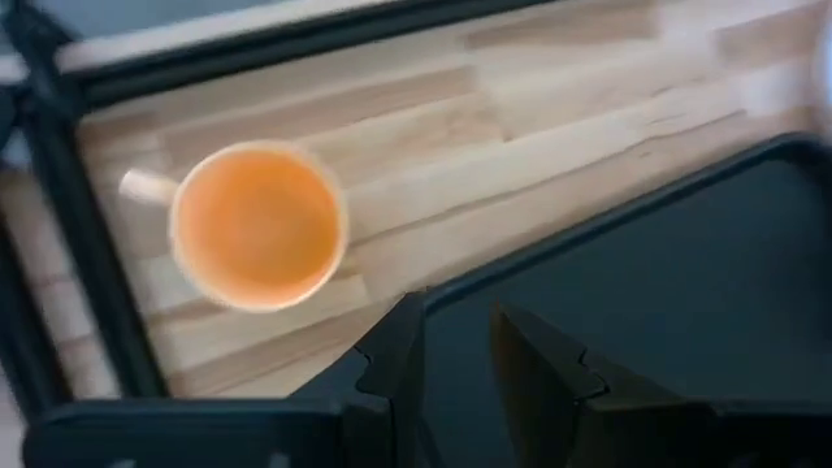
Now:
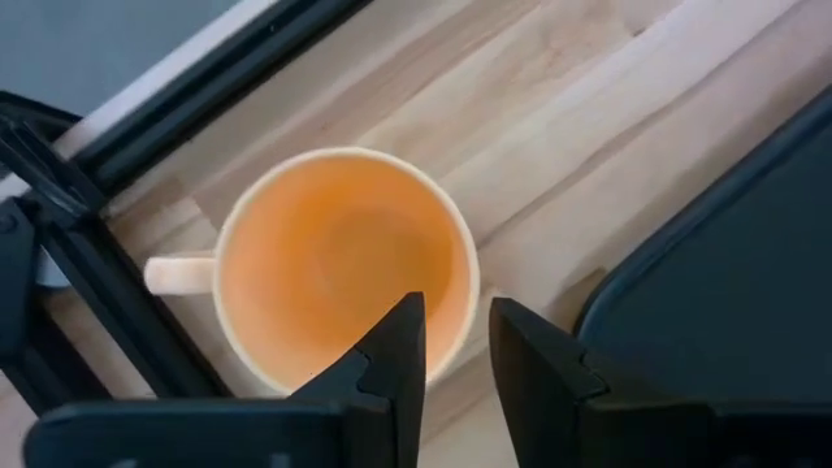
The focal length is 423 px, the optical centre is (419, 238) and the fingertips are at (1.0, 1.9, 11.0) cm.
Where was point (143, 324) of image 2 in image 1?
[83, 216]
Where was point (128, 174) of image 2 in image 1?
[113, 99]
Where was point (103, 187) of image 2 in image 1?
[89, 101]
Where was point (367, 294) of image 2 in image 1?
[269, 249]
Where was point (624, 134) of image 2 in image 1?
[477, 201]
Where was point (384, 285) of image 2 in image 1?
[282, 246]
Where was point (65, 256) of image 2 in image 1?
[36, 142]
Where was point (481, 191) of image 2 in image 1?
[370, 206]
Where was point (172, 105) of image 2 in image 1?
[171, 64]
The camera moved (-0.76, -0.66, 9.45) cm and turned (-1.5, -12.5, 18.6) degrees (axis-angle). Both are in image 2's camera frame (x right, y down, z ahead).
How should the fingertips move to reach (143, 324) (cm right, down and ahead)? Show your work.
Match in image 1: (83, 216)
Lens distortion: small
Without the rotation = (83, 216) rotated by (1.5, 12.5, -18.6) degrees = (219, 289)
Parallax in x = 219 - 143 = 76 px
Pixels from centre = 219 - 419 = -200 px
Depth = (focal length × move right - pixels from centre × move ahead) / parallax = (423 × (-0.76) - (-200) × 9.45) / 76 = (-321.48 - (-1890)) / 76 = 1568.52 / 76 = 20.6 cm
Right of the camera ≈ -13.6 cm
Down from the camera ≈ 4.3 cm
Offset = (right, down, depth) - fingertips = (-13.6, 4.3, 20.6) - (1.0, 1.9, 11.0) = (-14.6, 2.4, 9.6) cm
Would the fingertips close on that exact spot? no
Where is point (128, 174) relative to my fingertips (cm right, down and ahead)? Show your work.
Match in image 1: (113, 99)
Lens distortion: small
Without the rotation = (113, 99) rotated by (1.5, 12.5, -18.6) degrees = (209, 184)
Parallax in x = 209 - 128 = 81 px
Pixels from centre = 209 - 419 = -210 px
Depth = (focal length × move right - pixels from centre × move ahead) / parallax = (423 × (-0.76) - (-210) × 9.45) / 81 = (-321.48 - (-1984.5)) / 81 = 1663.02 / 81 = 20.5 cm
Right of the camera ≈ -14.3 cm
Down from the camera ≈ -3.1 cm
Offset = (right, down, depth) - fingertips = (-14.3, -3.1, 20.5) - (1.0, 1.9, 11.0) = (-15.3, -5.0, 9.5) cm
Would the fingertips close on that exact spot? no
